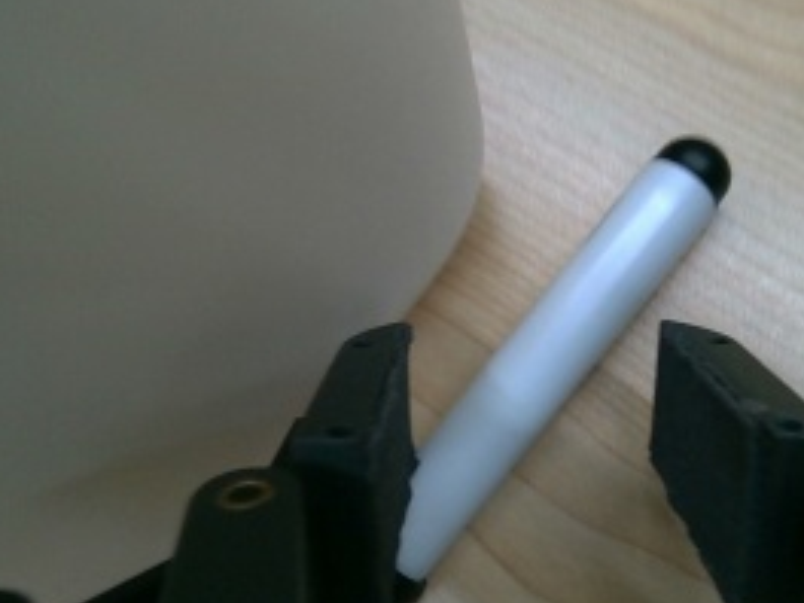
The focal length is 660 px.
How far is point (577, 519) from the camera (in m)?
0.11
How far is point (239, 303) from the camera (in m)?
0.07
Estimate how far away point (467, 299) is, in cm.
12.7
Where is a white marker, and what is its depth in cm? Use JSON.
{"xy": [564, 339], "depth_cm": 11.1}
